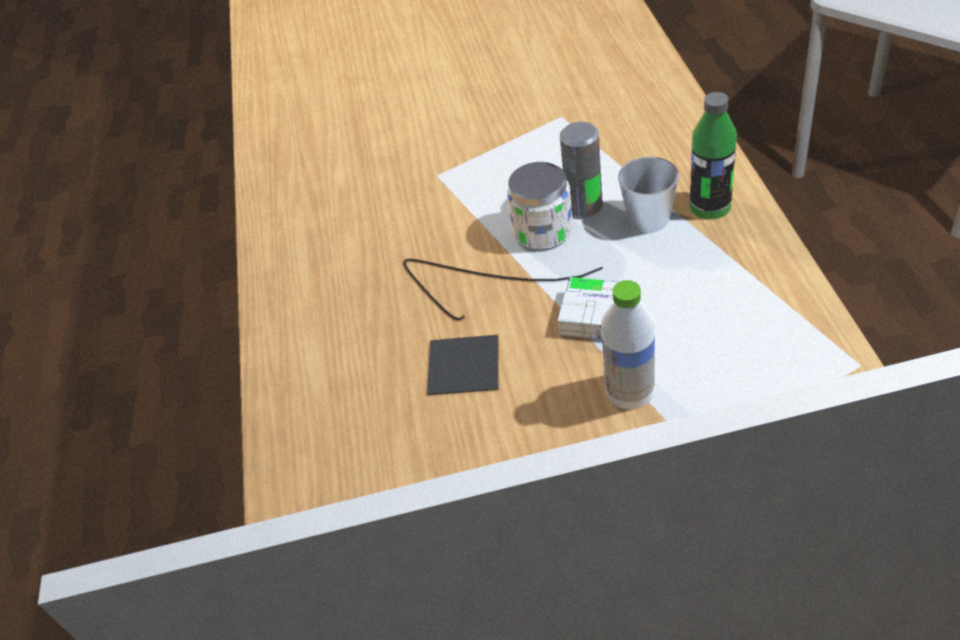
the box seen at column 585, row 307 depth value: 1.2m
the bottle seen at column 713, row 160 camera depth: 1.2m
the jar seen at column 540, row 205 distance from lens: 1.3m
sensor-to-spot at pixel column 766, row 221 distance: 1.3m
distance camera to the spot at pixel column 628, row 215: 1.3m
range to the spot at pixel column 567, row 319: 1.2m
